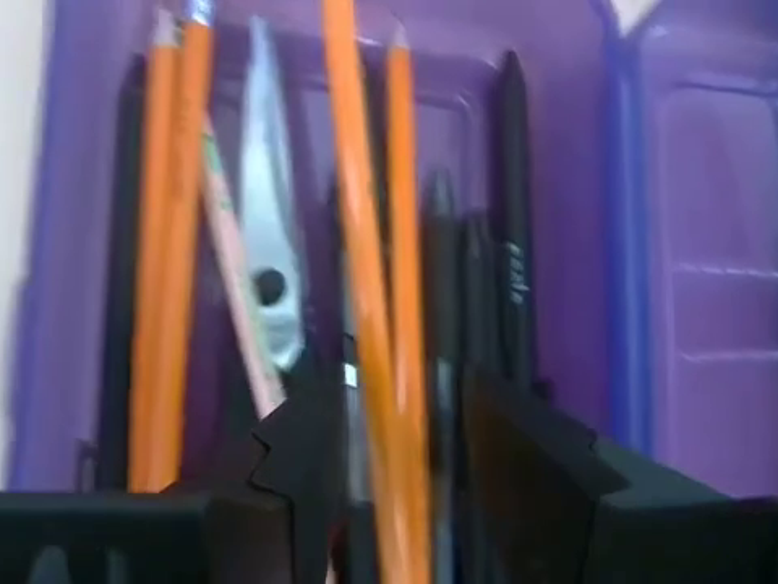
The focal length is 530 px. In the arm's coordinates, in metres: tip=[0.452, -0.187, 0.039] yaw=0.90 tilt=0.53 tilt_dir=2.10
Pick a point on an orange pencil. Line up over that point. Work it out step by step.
Orange pencil: pixel (362, 325)
Spot straight below the gripper: (385, 381)
Gap right in the picture ≈ -0.006 m
Gap up in the picture ≈ 0.013 m
Picture right, in the arm's axes = (cos(yaw), sin(yaw)) = (cos(0.90), sin(0.90)) = (0.622, 0.783)
Picture up, in the arm's axes = (-sin(yaw), cos(yaw)) = (-0.783, 0.622)
Move = gap right * picture right + gap up * picture up = -0.006 * (0.622, 0.783) + 0.013 * (-0.783, 0.622) = (-0.014, 0.003) m
Goal = tip + move = (0.452, -0.187) + (-0.014, 0.003) = (0.438, -0.184) m
Length of the move = sqrt((-0.014)^2 + 0.003^2) = 0.014 m
Lined up before moving (within 0.02 m)? 0.014 < 0.02, so yes
